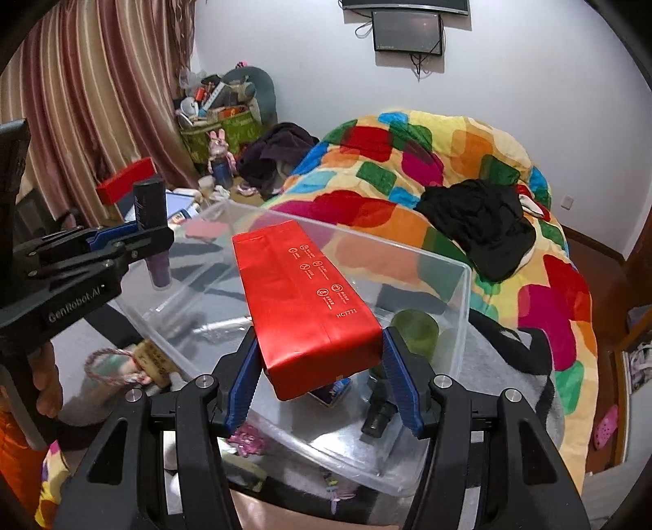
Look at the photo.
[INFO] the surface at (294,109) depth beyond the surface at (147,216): 55.2 inches.
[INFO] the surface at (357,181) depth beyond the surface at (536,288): 9.6 inches.
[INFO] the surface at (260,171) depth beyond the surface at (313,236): 27.4 inches.
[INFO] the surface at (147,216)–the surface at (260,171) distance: 34.0 inches.
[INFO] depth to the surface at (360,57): 44.2 inches.
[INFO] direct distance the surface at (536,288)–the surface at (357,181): 18.7 inches.
